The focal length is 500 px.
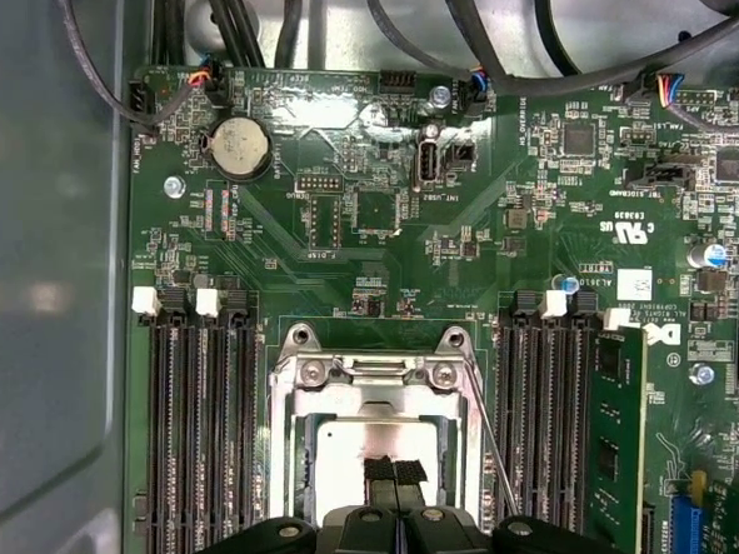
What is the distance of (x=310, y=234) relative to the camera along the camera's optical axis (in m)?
0.177

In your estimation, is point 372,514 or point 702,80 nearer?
point 372,514

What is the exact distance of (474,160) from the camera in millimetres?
177

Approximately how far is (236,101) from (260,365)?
0.095m

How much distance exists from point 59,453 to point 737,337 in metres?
0.232

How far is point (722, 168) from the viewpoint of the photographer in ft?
0.603

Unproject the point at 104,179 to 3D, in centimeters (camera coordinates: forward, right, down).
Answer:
(16.3, -8.8, -3.2)

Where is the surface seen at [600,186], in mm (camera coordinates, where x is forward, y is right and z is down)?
(183, 85, -33)

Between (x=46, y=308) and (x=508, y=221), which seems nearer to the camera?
(x=46, y=308)

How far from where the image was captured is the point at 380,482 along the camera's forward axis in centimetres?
13.9

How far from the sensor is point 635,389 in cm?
15.0

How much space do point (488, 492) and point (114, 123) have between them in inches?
7.29

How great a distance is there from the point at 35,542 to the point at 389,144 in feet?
0.529

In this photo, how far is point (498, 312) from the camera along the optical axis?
0.589ft

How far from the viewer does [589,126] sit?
0.182 meters

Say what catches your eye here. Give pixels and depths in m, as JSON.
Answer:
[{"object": "cpu cover", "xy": [377, 378], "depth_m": 0.172}]

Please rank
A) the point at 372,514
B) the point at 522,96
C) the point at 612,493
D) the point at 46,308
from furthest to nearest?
the point at 522,96
the point at 612,493
the point at 46,308
the point at 372,514

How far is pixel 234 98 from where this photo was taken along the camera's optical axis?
177 mm
